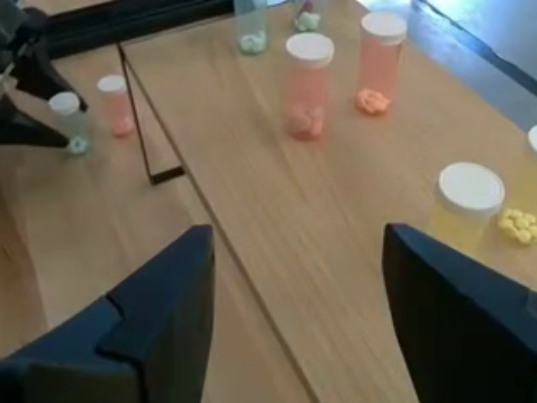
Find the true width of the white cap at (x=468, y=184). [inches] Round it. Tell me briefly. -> It's about 1 inch across.
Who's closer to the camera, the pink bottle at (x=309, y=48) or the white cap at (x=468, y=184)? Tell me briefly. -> The white cap is closer to the camera.
